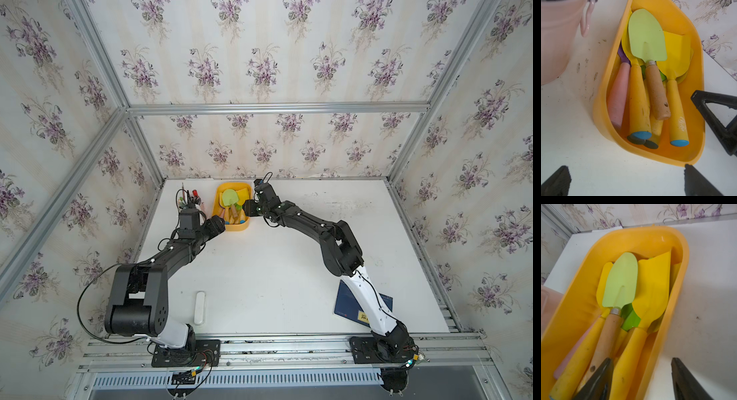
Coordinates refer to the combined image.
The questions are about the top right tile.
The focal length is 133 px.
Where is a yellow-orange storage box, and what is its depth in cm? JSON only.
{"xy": [600, 107], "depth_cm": 12.1}
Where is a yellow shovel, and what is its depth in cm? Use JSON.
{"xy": [676, 111], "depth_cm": 19.8}
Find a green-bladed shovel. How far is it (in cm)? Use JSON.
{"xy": [645, 40], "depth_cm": 23.3}
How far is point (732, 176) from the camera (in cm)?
32.8
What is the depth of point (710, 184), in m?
0.08
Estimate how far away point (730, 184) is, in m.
0.31
